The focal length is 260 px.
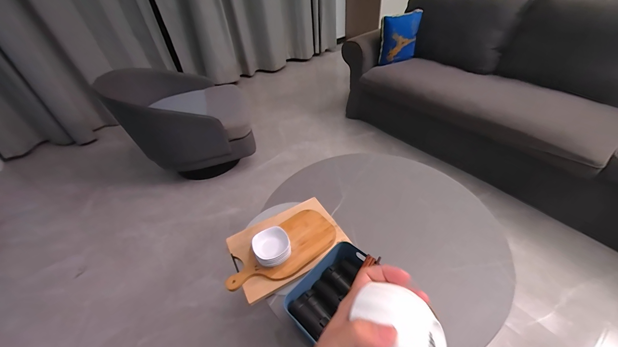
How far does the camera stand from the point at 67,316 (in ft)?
3.74

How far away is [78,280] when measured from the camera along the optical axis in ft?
4.45

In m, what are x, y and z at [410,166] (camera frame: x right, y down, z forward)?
(0.362, -0.024, 0.928)

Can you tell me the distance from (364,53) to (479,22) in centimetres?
71.3

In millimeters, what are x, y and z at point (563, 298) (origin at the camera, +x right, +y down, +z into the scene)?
(1030, 507, 1056)

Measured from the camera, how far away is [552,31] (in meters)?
1.41

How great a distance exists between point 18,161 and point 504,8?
3.51 metres

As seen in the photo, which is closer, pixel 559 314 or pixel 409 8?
pixel 559 314

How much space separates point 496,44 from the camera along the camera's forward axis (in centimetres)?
159.2

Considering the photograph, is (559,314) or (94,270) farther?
(94,270)

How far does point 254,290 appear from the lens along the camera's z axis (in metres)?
0.72

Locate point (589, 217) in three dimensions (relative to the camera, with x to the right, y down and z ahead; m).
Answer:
(1.263, 0.198, 1.171)

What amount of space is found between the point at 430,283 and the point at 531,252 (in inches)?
36.70

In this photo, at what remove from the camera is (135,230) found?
4.827 ft

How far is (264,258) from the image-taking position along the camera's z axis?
0.71 meters

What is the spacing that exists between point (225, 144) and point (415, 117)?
1266 mm

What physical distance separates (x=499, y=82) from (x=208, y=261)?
6.152ft

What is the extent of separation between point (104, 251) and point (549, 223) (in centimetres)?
239.0

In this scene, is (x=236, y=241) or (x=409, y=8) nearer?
(x=236, y=241)

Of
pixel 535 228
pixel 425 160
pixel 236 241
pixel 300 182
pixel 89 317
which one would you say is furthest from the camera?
pixel 425 160

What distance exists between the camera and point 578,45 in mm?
1367

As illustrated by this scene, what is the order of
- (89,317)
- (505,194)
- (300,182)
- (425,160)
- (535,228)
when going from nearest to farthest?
(300,182), (89,317), (535,228), (505,194), (425,160)

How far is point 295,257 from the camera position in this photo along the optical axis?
76.8 centimetres
